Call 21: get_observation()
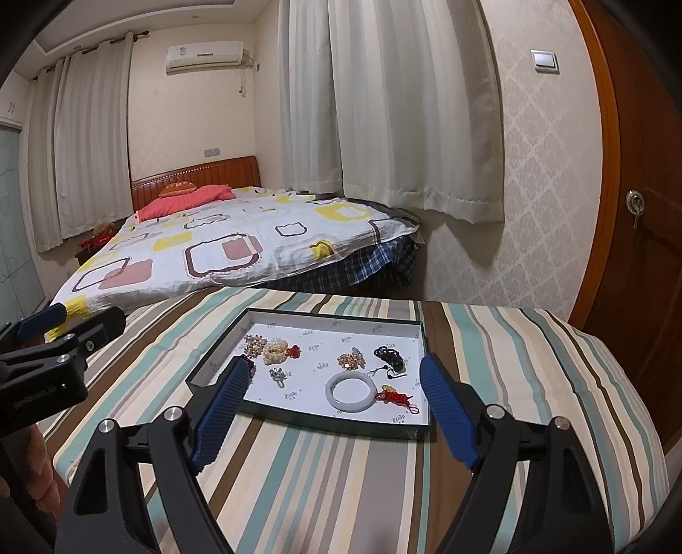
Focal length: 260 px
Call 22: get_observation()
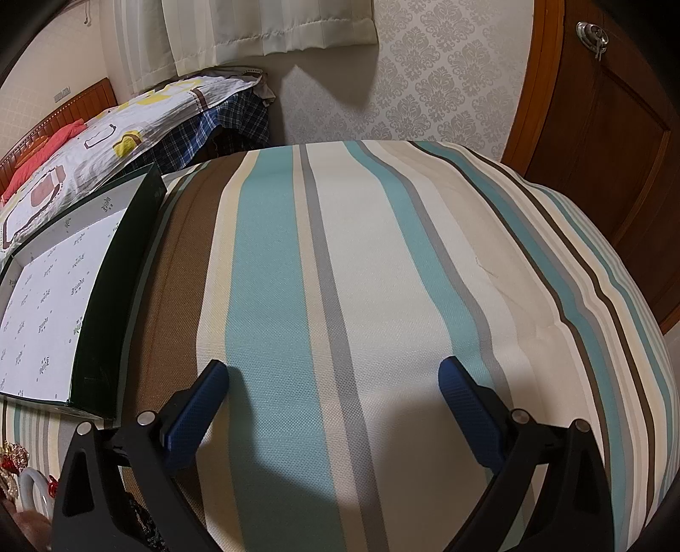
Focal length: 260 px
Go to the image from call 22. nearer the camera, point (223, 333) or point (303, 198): point (223, 333)
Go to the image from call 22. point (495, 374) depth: 10.6 centimeters
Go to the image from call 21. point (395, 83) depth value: 76.9 centimeters
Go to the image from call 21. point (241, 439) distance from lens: 27.7 centimeters
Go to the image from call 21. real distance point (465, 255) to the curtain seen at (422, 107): 60.9 centimeters
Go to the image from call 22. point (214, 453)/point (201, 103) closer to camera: point (214, 453)
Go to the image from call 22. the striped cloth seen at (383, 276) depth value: 14.2 centimeters
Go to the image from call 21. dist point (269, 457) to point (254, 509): 7.2 centimeters
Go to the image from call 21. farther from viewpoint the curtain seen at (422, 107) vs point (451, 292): point (451, 292)
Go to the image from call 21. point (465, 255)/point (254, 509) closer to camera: point (254, 509)
